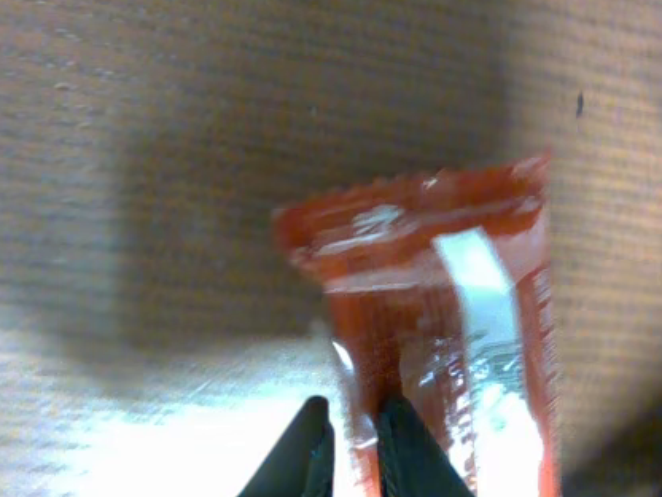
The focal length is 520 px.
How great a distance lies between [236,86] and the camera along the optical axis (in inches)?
4.03

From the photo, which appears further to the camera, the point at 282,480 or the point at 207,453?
the point at 207,453

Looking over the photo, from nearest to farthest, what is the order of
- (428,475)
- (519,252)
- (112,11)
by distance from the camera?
(428,475), (112,11), (519,252)

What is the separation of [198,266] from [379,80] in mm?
54

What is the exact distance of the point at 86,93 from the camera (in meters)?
0.10

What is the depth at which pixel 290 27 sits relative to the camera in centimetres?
10.2

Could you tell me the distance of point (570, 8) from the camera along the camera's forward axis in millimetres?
111

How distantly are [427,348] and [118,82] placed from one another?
84 millimetres

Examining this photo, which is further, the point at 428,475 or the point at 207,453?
the point at 207,453

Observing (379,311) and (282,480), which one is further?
(379,311)

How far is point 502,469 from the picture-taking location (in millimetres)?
123

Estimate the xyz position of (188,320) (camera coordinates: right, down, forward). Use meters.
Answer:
(-0.029, 0.015, 0.109)

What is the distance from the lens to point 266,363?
0.372 feet

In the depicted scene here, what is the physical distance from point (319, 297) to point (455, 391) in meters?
0.04

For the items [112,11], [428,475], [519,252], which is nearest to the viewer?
[428,475]

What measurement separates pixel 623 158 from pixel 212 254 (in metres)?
0.10

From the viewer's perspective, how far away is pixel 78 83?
0.10 meters

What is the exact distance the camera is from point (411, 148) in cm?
11.1

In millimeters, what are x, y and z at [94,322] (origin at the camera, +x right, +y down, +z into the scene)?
(-47, 15, 106)

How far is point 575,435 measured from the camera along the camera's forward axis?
13.1cm

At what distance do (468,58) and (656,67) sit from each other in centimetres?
4.8

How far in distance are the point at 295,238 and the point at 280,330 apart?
0.02 metres

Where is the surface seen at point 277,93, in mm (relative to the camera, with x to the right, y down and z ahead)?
(-11, -31, 104)
